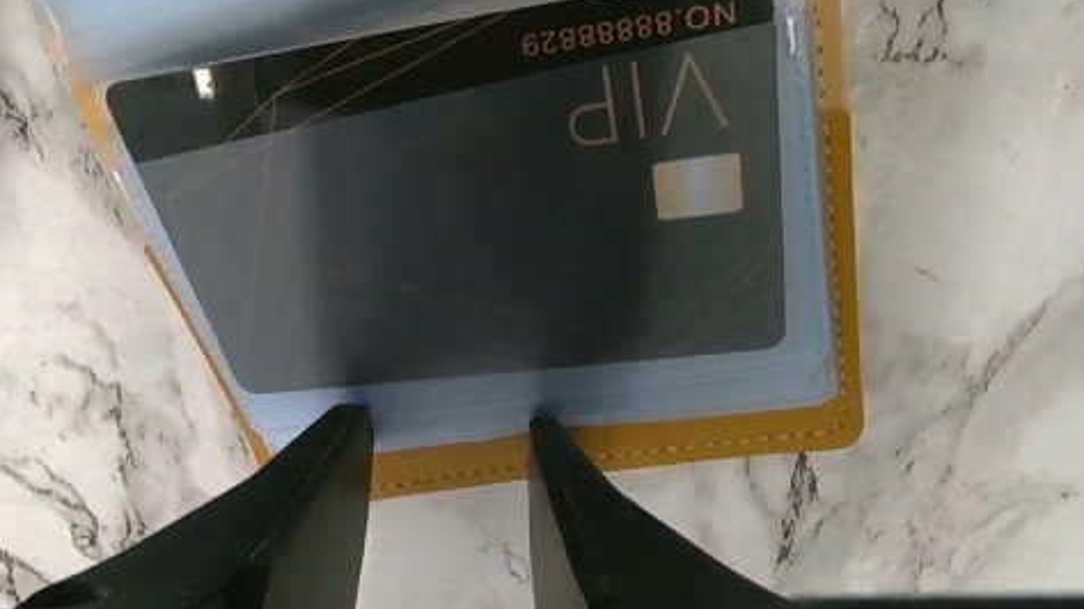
**Question:** How wide is the black card, so I know how far to open the claw? Round it.
**Answer:** 5 centimeters

**Question:** Can u tell how long the black card is
(A) 9 centimeters
(B) 88 centimeters
(C) 41 centimeters
(D) 19 centimeters
**Answer:** (A)

